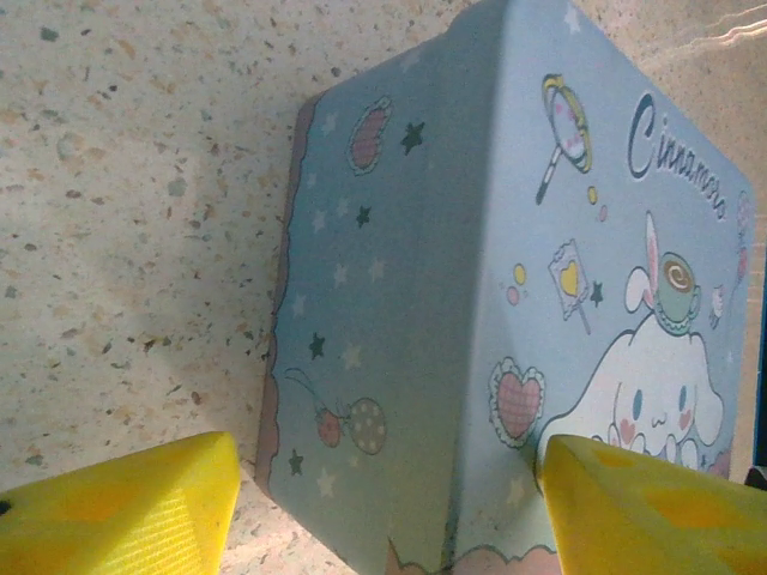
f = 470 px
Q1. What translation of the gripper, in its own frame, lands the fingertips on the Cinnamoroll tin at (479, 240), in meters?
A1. 0.015 m right, then 0.044 m up, then 0.007 m forward

